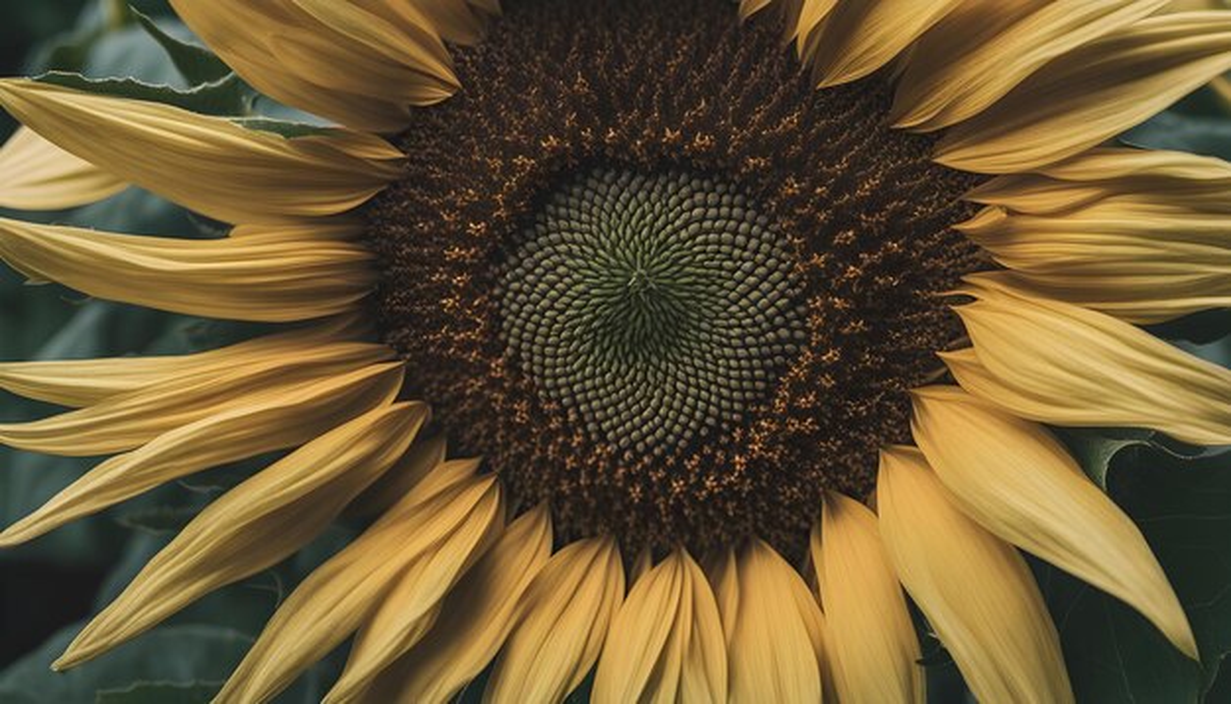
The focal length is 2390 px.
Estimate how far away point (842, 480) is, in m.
0.410
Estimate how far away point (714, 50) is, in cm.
40.5
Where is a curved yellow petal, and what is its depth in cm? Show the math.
Location: (252, 526)
Edges: (56, 667), (425, 408)
Apparent size = sqrt((425 - 56)**2 + (667 - 408)**2) = 451 px
Physical size ~ 7.5 cm
Depth = focal length * physical size / apparent size = 2390 * 7.5 / 451 = 39.7 cm
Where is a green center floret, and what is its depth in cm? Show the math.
Location: (649, 303)
Edges: (508, 268), (795, 343)
Apparent size = sqrt((795 - 508)**2 + (343 - 268)**2) = 297 px
Physical size ~ 5.1 cm
Depth = focal length * physical size / apparent size = 2390 * 5.1 / 297 = 41.0 cm
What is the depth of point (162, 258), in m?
0.400
